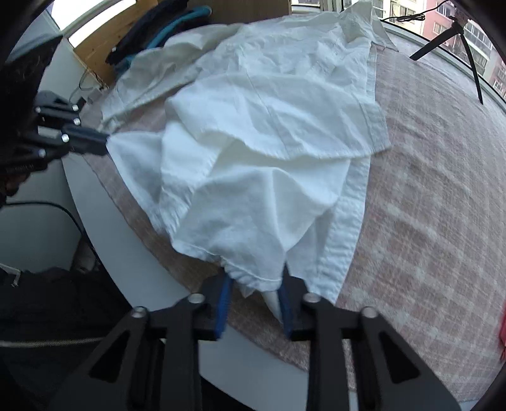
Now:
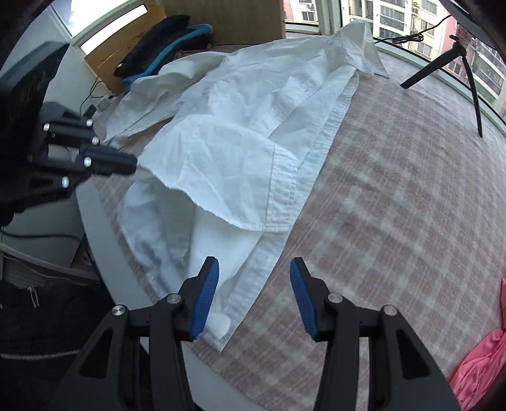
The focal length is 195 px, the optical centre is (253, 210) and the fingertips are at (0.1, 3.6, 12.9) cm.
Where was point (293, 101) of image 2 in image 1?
[331, 61]
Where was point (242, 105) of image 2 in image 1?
[274, 66]
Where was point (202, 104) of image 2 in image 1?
[230, 65]
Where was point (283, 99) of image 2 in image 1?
[322, 59]
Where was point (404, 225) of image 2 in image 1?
[453, 169]
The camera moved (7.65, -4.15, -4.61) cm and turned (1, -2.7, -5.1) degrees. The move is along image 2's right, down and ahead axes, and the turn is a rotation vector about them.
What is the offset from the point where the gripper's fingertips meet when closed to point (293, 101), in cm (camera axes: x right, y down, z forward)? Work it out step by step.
Same point in image 1: (331, 61)
Lens distortion: too large to triangulate
Depth by eye ~ 24.2 cm
Right of the camera ~ 5.7 cm
Down from the camera ~ -15.6 cm
From the fingertips = (right, down, depth) - fingertips = (5.7, -15.6, 24.2) - (0.1, 3.6, 12.9) = (5.6, -19.2, 11.3) cm
Between the fingers? no
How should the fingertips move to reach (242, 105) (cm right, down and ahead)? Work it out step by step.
Same point in image 1: (274, 66)
Lens distortion: too large to triangulate
Depth by eye ~ 26.7 cm
Right of the camera ~ -1.7 cm
Down from the camera ~ -16.1 cm
From the fingertips = (right, down, depth) - fingertips = (-1.7, -16.1, 26.7) - (0.1, 3.6, 12.9) = (-1.8, -19.7, 13.8) cm
Between the fingers? no
